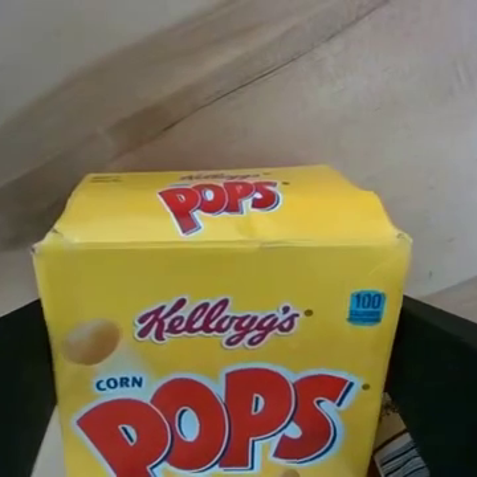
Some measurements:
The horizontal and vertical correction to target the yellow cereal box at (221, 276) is 0.5 centimeters left and 2.2 centimeters up.
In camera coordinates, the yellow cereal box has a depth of 7.6 centimeters.
